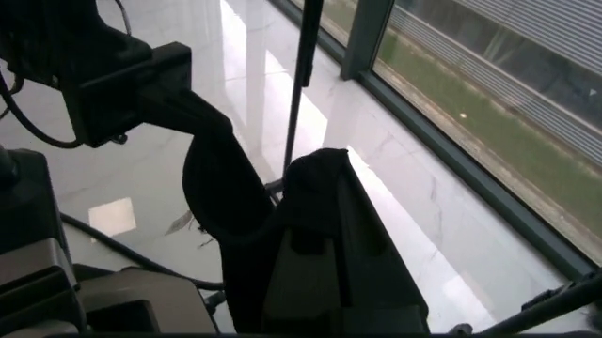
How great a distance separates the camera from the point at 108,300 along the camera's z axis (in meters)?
0.514

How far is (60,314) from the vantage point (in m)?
0.349

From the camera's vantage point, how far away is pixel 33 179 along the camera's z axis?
1.414 feet

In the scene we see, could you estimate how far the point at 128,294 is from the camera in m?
0.535

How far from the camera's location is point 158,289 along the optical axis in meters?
0.563

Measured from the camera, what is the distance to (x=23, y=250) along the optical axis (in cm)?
36.5

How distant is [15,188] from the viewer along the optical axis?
415mm

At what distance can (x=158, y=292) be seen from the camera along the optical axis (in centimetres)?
55.9
